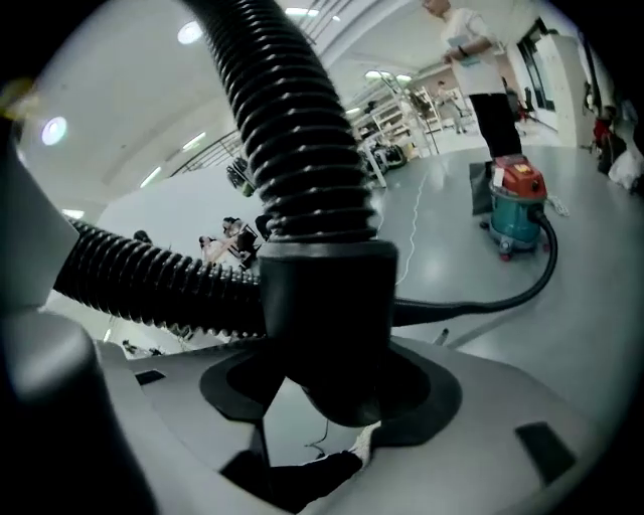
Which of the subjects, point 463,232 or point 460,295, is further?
point 463,232

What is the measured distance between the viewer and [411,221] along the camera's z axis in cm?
119.7

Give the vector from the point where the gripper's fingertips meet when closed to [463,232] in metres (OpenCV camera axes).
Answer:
(0.919, -0.232, 0.703)

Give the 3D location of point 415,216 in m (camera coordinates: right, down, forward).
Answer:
(0.780, -0.379, 1.213)

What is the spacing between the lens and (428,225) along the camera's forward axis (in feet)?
3.45

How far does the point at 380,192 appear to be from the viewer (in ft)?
6.54

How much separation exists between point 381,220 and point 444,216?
1.933ft

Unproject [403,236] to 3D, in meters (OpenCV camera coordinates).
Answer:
(0.606, -0.181, 1.133)

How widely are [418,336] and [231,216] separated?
391.6 cm

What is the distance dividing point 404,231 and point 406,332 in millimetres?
813

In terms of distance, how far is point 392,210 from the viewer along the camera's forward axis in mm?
1490

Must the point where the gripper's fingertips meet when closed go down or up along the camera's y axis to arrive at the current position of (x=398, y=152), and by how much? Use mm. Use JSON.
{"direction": "up", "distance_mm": 1978}

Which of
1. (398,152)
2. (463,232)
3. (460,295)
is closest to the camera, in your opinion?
(460,295)

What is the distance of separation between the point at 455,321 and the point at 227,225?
3.85 metres

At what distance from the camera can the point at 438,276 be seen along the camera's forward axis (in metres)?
0.75

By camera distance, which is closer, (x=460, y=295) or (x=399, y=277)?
(x=460, y=295)

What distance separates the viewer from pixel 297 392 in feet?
2.37

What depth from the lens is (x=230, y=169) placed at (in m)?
1.29

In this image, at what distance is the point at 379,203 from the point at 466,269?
1.33 meters

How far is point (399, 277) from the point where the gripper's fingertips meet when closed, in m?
0.93

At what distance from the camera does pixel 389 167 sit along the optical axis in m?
2.56

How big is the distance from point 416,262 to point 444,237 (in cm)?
27.9

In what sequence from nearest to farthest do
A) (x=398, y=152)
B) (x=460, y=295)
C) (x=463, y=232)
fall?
1. (x=460, y=295)
2. (x=463, y=232)
3. (x=398, y=152)

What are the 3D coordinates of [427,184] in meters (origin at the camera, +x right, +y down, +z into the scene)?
(1.166, -0.873, 1.480)

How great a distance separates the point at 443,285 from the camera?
0.70m

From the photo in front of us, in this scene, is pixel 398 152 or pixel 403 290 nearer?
pixel 403 290
